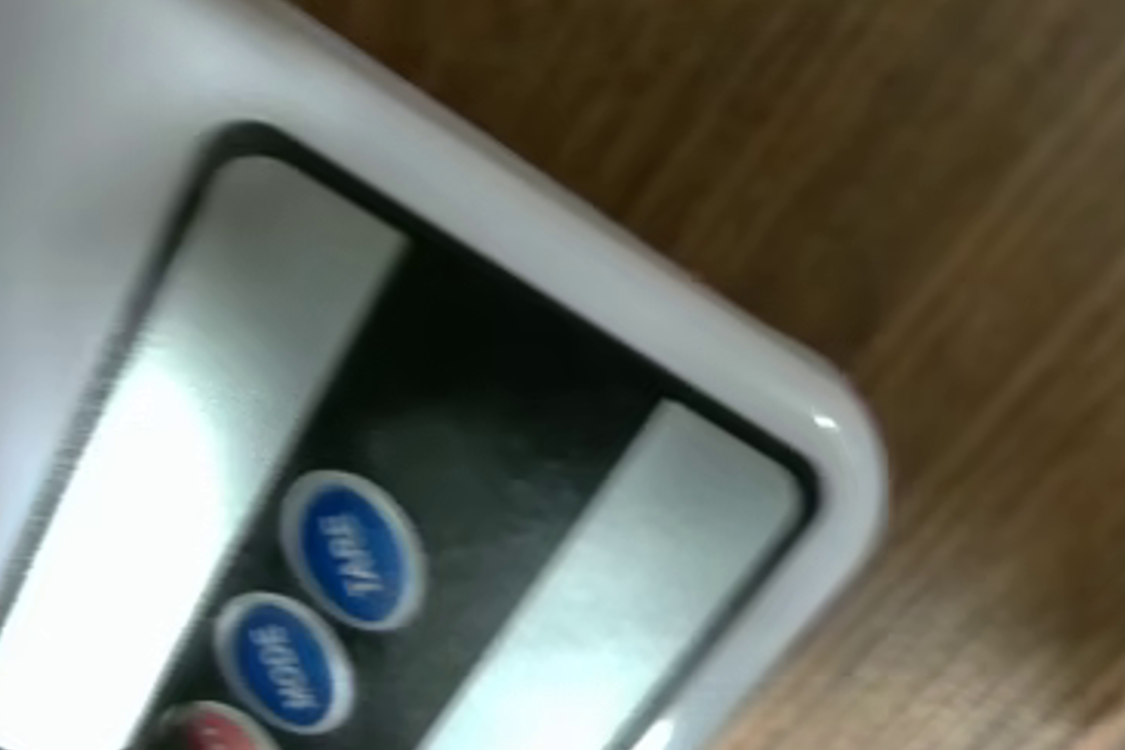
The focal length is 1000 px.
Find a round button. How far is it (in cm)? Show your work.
Pixel: (345, 554)
Opposite edges: (306, 474), (397, 624)
Apparent size = √((397 − 306)² + (624 − 474)²) = 175 px
True size ≈ 1.6 cm
Depth = focal length × true size ÷ apparent size = 1000 × 1.6 ÷ 175 = 9.1 cm
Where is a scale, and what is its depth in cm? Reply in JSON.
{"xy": [413, 505], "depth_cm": 8.4}
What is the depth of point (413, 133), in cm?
7.3
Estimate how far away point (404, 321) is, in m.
0.077
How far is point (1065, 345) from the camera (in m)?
0.094
